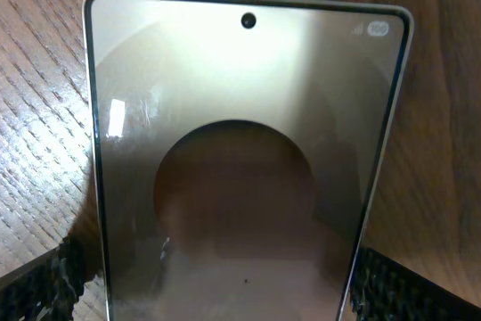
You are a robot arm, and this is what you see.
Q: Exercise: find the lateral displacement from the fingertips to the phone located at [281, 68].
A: 1.7 cm right to line up with the phone located at [281, 68].
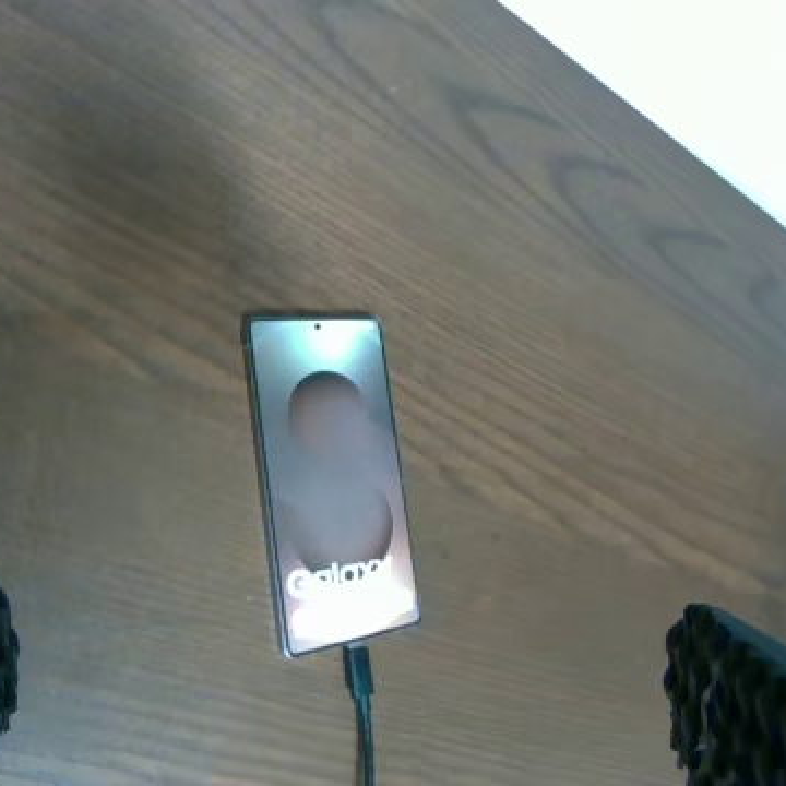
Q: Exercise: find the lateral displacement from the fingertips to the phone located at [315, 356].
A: 2.1 cm left to line up with the phone located at [315, 356].
